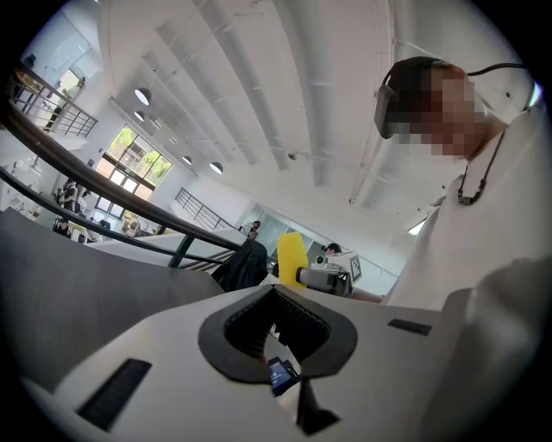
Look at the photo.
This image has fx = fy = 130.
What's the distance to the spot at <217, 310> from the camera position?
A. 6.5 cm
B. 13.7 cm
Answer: A. 6.5 cm
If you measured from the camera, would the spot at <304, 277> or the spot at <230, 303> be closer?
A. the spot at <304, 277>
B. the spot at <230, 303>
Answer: B. the spot at <230, 303>
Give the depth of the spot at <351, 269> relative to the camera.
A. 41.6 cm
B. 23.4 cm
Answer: B. 23.4 cm
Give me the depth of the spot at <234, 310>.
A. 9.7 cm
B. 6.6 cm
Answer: B. 6.6 cm
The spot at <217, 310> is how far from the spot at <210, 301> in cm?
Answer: 1.1 cm.
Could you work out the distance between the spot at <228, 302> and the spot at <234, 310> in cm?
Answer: 1.0 cm.
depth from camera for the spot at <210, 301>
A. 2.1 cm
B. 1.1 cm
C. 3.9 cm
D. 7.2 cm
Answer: D. 7.2 cm
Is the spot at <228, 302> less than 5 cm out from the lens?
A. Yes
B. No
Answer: B. No
